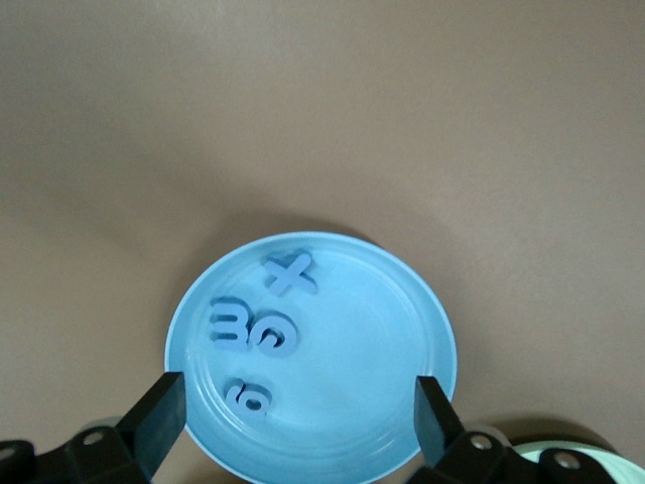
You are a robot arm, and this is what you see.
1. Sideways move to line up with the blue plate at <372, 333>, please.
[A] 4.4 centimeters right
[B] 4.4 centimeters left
A
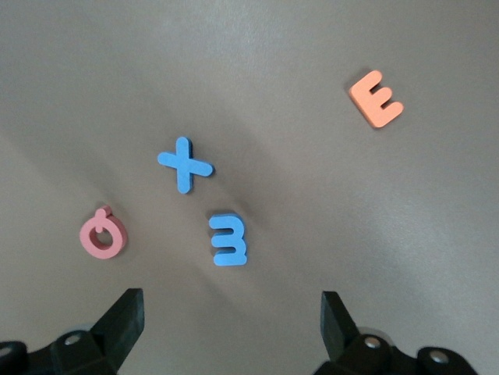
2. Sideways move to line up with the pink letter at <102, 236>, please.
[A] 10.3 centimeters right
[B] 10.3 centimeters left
B
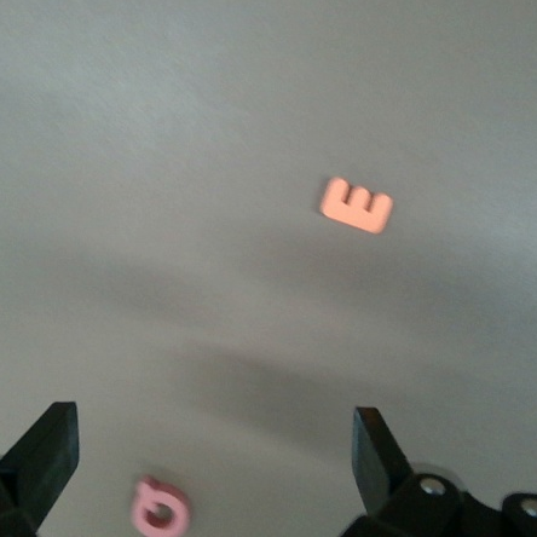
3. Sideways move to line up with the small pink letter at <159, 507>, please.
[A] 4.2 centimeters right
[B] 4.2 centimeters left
B
